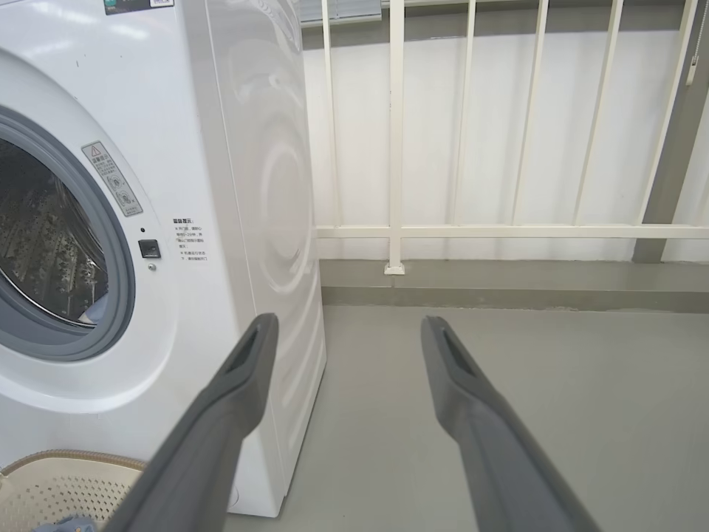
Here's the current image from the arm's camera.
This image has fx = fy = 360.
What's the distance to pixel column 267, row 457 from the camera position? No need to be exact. About 482mm
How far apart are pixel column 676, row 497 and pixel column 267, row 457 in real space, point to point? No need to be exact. About 606mm
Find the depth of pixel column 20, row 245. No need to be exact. About 536mm
